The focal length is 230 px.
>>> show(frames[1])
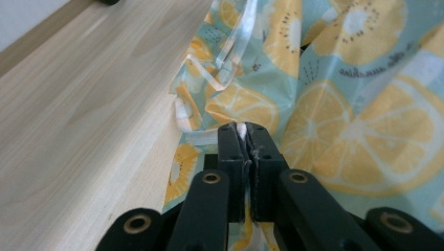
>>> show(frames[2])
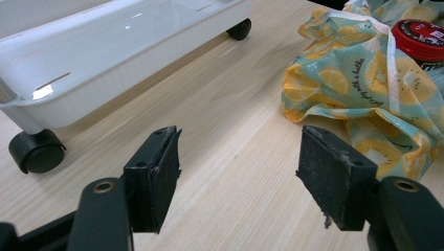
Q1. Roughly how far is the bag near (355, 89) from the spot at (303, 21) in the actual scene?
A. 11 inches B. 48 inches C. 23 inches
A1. A

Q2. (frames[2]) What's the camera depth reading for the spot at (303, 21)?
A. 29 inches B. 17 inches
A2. B

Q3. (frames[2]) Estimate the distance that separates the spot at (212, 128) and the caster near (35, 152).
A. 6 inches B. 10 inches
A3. A

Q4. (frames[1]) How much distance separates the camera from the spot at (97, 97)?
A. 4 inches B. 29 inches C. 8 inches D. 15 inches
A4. C

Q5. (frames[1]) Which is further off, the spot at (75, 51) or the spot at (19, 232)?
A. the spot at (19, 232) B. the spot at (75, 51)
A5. B

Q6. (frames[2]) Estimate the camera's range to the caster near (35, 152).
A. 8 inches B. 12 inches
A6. A

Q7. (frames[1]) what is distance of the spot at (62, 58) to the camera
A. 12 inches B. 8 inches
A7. B

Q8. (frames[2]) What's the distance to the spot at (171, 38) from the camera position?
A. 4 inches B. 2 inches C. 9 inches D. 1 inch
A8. C

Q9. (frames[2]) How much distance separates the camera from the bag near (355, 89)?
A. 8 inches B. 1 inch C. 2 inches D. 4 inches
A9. A

